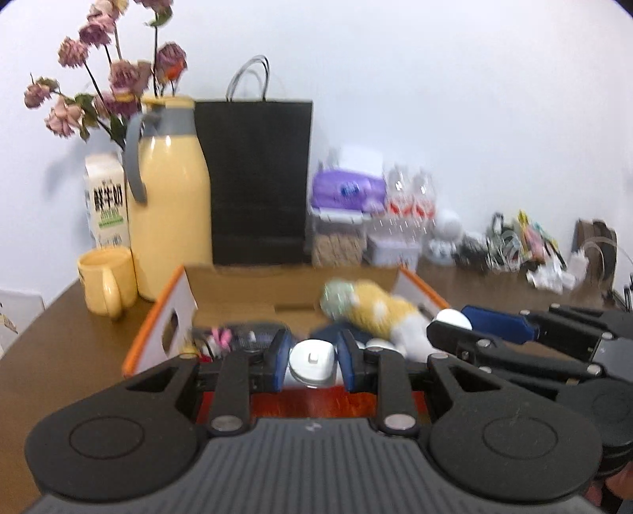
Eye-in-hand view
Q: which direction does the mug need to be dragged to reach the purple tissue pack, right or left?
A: right
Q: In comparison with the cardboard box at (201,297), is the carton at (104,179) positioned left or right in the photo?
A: left
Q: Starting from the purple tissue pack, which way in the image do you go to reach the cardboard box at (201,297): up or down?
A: down
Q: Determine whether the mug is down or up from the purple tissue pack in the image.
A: down
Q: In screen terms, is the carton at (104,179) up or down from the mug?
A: up
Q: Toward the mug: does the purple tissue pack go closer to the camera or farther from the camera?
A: closer
